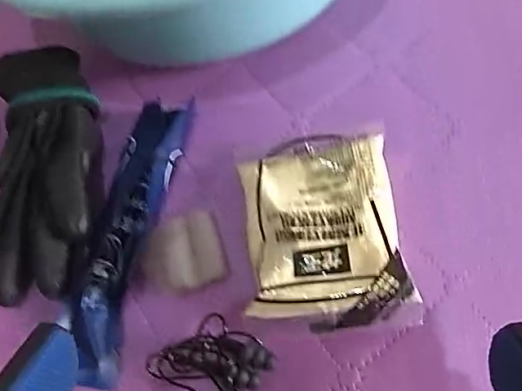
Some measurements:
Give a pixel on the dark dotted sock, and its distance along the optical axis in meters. I can't see the dark dotted sock here.
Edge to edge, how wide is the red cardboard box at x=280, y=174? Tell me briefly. I can't find the red cardboard box in this picture.
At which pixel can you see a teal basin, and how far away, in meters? x=215, y=25, 0.245 m
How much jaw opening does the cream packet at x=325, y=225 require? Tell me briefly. Roughly 0.069 m.
